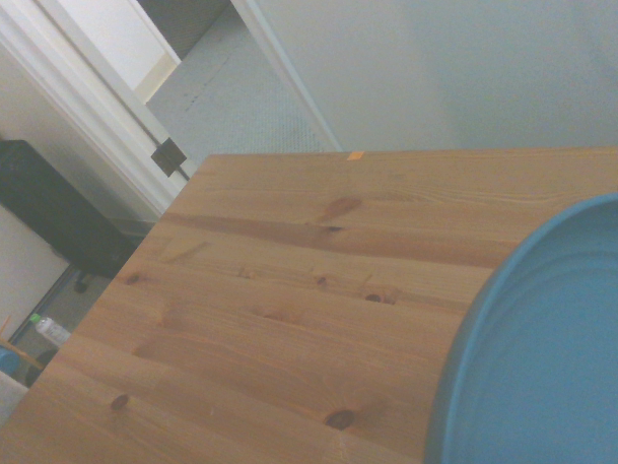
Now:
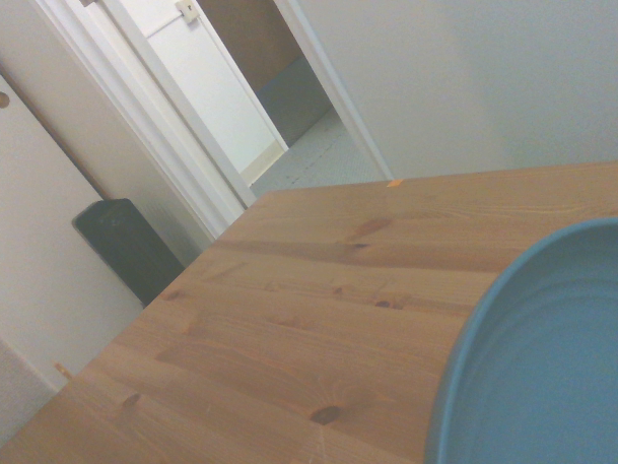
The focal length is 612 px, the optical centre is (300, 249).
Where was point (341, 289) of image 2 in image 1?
[324, 279]
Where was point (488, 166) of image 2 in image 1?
[422, 112]
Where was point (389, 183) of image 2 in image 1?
[349, 155]
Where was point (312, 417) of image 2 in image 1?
[326, 422]
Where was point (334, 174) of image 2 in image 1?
[237, 91]
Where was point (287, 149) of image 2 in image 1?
[180, 62]
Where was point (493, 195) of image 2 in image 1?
[463, 178]
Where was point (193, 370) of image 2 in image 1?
[181, 367]
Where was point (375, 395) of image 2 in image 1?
[388, 398]
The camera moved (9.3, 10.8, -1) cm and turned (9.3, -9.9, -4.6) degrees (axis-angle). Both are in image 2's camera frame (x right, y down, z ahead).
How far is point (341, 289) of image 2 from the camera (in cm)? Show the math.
Match in image 1: (324, 279)
Lens distortion: small
With the camera's turn undone = (324, 279) rotated by (-9.3, 9.9, 4.6) degrees = (427, 389)
Parallax in y = 389 - 289 = 100 px
Pixels from centre = 389 - 249 = 140 px
Depth = (focal length × move down - pixels from centre × move ahead) / parallax = (612 × 10.8 - 140 × (-1)) / 100 = (6609.6 - (-140)) / 100 = 6749.6 / 100 = 67.5 cm
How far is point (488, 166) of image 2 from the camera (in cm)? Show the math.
Match in image 1: (422, 112)
Lens distortion: small
With the camera's turn undone = (422, 112) rotated by (-9.3, 9.9, 4.6) degrees = (540, 224)
Parallax in y = 224 - 166 = 58 px
Pixels from centre = 224 - 249 = -25 px
Depth = (focal length × move down - pixels from centre × move ahead) / parallax = (612 × 10.8 - (-25) × (-1)) / 58 = (6609.6 - 25) / 58 = 6584.6 / 58 = 113.5 cm
